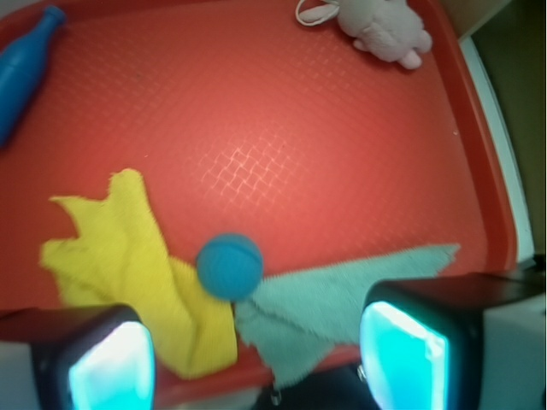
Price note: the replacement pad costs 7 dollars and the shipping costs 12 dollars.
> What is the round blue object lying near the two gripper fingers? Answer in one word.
Ball
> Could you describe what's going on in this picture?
A camera looks down at a red tray with a few things scattered on it, including two pieces of cloth, a round blue object, a blue bottle-shaped item and a pale plush toy. Two dark gripper fingers with glowing bluish pads reach in from the bottom of the view.
> What's the distance to the pink plush bunny at [379, 26] from the camera position? Tell me briefly.
I'd say 0.209 m.
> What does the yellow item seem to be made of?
Soft fabric
> Distance of the yellow cloth at [136, 257] from the lens? Tell me briefly.
About 0.180 m from the camera.
> What depth would a depth sensor at the camera report for the blue bottle-shaped toy at [24, 73]? Tell me briefly.
The blue bottle-shaped toy at [24, 73] sits about 0.172 m away.
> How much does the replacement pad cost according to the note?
The replacement pad costs 7 dollars.
